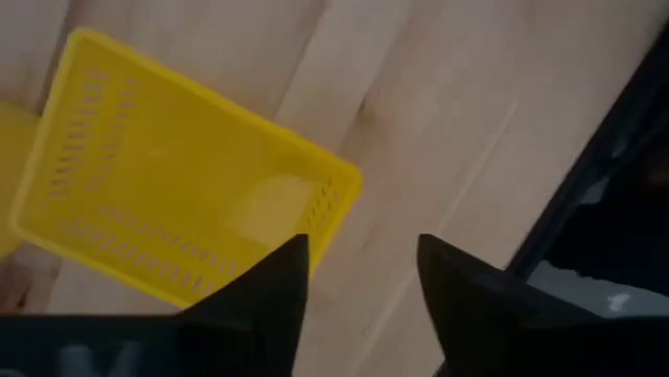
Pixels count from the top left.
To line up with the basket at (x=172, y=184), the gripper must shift left.
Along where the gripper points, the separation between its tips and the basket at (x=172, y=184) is 11.4 cm.
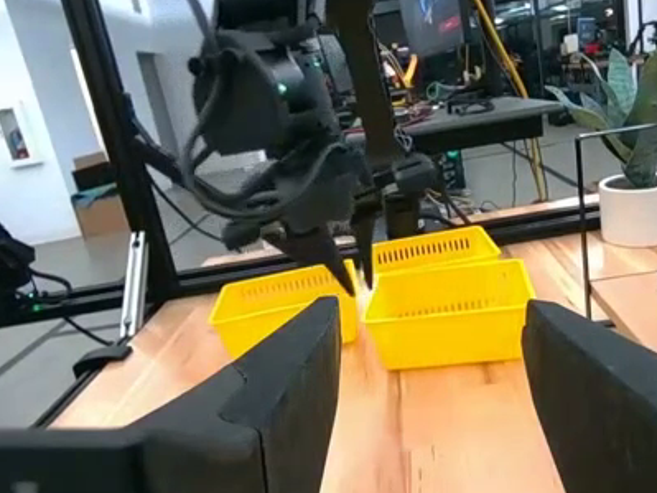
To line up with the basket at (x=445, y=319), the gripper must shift right.
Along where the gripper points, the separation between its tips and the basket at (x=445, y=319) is 30.3 cm.
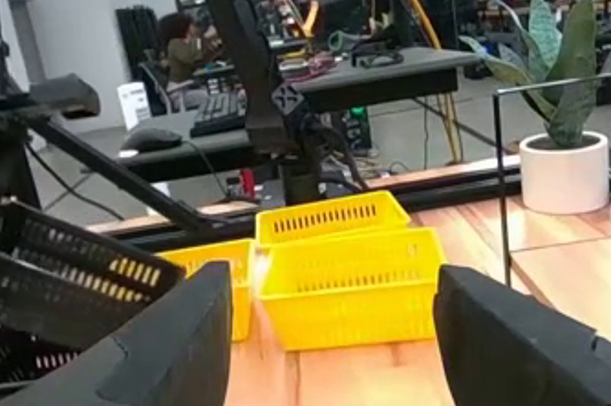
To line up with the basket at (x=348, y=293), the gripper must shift right.
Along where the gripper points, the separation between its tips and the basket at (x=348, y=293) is 30.0 cm.
